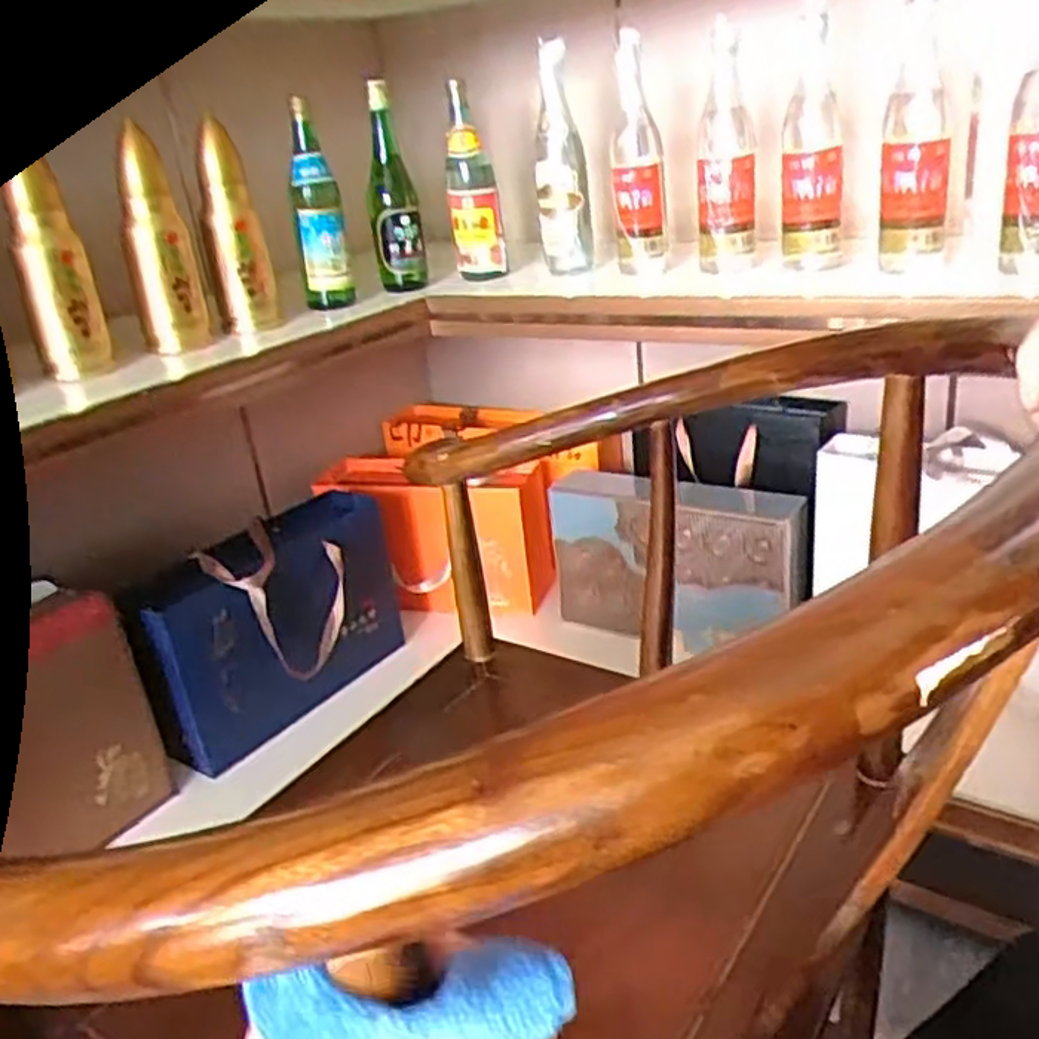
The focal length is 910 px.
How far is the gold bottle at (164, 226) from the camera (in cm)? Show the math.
Edge pixels: (127, 117), (183, 353)
True span ≈ 26.8 cm
Span in pixels = √((183 - 127)² + (353 - 117)²) = 243 px
Depth = focal length × true span / span in pixels = 910 × 26.8 / 243 = 100.4 cm
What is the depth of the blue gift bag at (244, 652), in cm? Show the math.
Edge pixels: (148, 699), (390, 563)
True span ≈ 37.6 cm
Span in pixels = √((390 - 148)² + (699 - 563)²) = 278 px
Depth = focal length × true span / span in pixels = 910 × 37.6 / 278 = 123.1 cm
